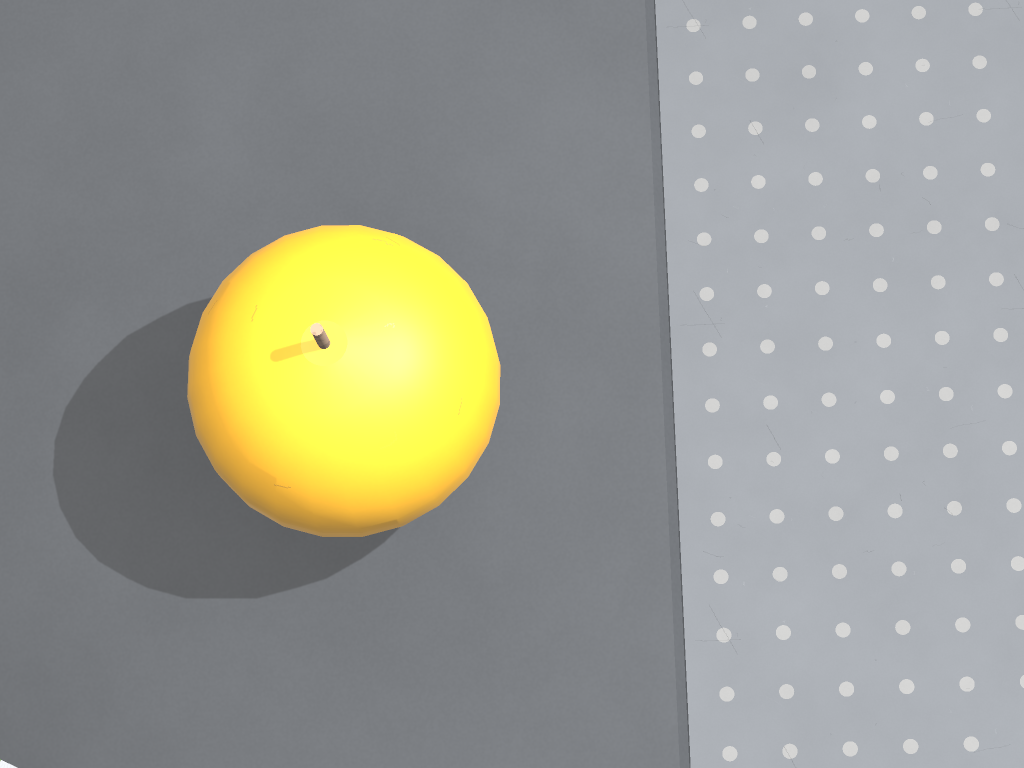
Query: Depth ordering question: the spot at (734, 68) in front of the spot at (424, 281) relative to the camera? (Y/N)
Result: N.
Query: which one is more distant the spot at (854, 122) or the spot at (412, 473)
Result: spot at (854, 122)
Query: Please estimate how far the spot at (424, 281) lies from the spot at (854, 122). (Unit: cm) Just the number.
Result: 95.8
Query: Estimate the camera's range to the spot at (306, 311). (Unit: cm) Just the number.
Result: 55.8
